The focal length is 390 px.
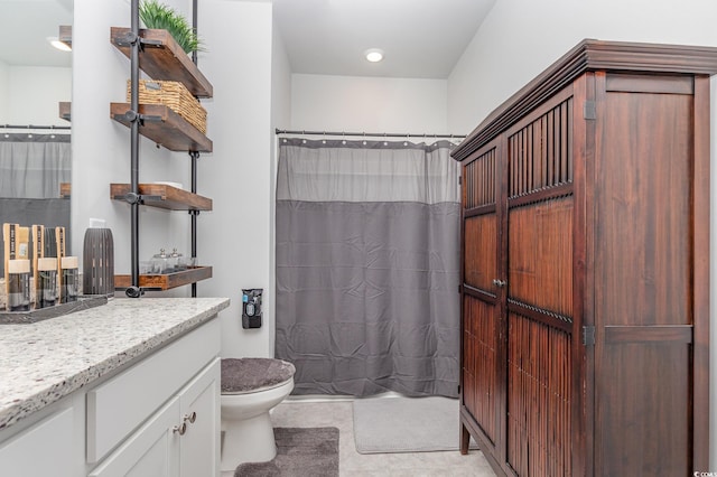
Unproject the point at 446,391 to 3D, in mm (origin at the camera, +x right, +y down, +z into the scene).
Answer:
(613, 1065, 2748)

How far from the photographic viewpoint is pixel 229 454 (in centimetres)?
192

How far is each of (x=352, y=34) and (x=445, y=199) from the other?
1.37 m

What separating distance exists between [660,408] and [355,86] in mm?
3189

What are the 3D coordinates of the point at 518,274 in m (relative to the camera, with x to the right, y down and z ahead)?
(0.58, 0.13, 1.43)

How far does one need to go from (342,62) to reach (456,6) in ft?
3.56

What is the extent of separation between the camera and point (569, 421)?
1093mm

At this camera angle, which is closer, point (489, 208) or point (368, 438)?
point (489, 208)

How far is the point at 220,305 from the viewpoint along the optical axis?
4.68ft

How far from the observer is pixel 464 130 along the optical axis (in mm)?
3070

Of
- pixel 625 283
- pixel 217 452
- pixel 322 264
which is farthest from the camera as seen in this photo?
pixel 322 264

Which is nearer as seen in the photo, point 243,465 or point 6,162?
point 6,162

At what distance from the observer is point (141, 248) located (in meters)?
1.89

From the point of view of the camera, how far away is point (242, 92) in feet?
8.39

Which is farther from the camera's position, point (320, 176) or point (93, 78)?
point (320, 176)

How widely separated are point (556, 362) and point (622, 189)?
523 mm

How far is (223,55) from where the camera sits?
2555mm

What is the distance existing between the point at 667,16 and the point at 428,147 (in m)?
1.60

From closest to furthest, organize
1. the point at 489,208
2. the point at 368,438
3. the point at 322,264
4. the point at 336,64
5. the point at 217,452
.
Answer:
1. the point at 217,452
2. the point at 489,208
3. the point at 368,438
4. the point at 322,264
5. the point at 336,64

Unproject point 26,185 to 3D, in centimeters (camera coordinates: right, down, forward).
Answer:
(-105, -17, 125)

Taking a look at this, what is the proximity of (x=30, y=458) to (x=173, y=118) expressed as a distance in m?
1.41

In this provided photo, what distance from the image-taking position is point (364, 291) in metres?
2.76

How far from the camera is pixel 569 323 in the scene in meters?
1.09
